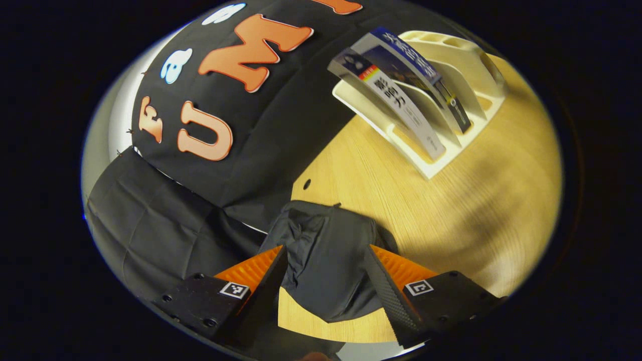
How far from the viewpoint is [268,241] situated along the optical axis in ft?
1.596

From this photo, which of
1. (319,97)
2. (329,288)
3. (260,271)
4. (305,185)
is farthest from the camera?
(305,185)

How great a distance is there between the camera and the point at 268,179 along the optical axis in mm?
832

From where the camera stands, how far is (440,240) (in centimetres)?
17.4

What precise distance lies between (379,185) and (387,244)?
6.28 inches

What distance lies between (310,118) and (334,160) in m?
0.220

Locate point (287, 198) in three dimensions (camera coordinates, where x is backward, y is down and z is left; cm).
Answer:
(-96.1, 10.1, 20.4)

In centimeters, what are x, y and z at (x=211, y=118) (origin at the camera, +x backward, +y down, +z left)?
(-51.1, -31.6, 46.3)

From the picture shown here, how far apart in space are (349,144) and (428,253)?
0.458 m

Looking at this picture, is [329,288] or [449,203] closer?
[449,203]

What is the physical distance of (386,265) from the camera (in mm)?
101

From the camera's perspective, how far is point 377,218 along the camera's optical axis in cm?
30.1

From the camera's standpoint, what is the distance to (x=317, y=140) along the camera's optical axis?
2.224ft

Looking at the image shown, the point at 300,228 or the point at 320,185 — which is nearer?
the point at 300,228

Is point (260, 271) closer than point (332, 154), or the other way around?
point (260, 271)

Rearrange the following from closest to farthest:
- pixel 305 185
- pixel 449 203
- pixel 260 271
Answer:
pixel 260 271 → pixel 449 203 → pixel 305 185

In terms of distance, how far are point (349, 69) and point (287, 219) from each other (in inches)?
18.30

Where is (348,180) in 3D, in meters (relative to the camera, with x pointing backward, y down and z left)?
(-0.450, -0.010, -0.080)

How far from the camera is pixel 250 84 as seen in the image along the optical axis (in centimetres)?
43.2

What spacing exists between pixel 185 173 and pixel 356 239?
3.359 ft

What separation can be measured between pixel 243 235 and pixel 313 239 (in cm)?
76.1

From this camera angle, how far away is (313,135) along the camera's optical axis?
65.7 cm

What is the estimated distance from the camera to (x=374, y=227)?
248mm
